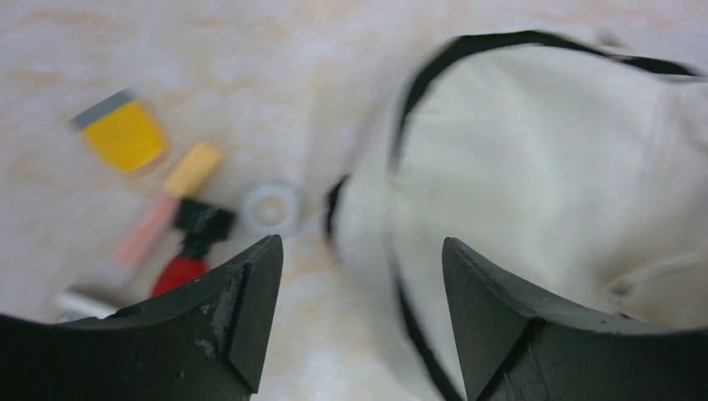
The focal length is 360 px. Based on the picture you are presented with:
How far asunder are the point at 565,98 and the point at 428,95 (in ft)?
0.318

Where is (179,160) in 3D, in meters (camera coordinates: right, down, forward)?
(-0.137, -0.030, 0.273)

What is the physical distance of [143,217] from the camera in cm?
25.3

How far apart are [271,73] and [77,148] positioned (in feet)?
0.505

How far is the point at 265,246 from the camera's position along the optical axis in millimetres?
127

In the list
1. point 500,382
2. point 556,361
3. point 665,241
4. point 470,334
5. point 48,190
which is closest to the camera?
point 556,361

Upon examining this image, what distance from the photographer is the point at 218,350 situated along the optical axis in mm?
85

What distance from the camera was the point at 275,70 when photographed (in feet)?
0.986

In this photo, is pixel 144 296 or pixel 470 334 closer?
pixel 470 334

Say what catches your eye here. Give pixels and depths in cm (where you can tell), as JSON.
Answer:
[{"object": "yellow-pink pen", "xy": [171, 197], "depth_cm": 25.5}, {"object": "yellow block", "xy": [123, 134], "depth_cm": 24.8}, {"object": "white ring", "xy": [272, 206]}, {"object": "bag", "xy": [543, 167], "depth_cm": 26.1}]

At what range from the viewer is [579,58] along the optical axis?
0.236m

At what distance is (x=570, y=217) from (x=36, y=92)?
39.6 cm

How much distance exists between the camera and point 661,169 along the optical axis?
0.227 m

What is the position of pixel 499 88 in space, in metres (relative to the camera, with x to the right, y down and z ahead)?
(0.097, -0.078, 0.251)

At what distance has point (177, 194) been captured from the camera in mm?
255

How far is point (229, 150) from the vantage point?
0.282 metres

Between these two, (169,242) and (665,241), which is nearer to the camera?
(665,241)

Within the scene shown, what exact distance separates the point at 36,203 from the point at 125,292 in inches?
3.44
